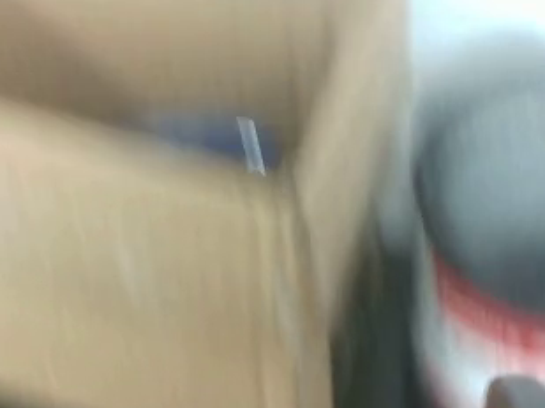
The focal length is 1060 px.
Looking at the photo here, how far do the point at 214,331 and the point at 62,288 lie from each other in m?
0.048

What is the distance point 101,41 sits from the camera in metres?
0.390

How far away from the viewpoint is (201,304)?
283 millimetres

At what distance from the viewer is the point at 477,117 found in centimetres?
34.2

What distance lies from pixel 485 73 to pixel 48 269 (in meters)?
0.161

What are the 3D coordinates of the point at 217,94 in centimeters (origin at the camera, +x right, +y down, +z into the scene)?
(-2.0, -4.0, 38.6)

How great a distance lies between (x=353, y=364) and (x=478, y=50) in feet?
0.394

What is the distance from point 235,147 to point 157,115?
1.51 inches

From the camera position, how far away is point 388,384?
38.5cm

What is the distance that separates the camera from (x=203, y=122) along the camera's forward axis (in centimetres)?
39.4

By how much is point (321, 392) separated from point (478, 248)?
66mm

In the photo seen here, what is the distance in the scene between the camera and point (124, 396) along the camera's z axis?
335mm

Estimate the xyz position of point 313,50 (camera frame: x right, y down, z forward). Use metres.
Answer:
(0.013, -0.051, 0.358)

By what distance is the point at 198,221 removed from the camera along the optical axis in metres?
0.262

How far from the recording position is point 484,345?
1.023 feet

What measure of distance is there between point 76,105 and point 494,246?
0.580ft

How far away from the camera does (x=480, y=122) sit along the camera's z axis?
341mm

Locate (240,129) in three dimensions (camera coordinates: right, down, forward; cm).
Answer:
(-1.2, -2.7, 38.7)
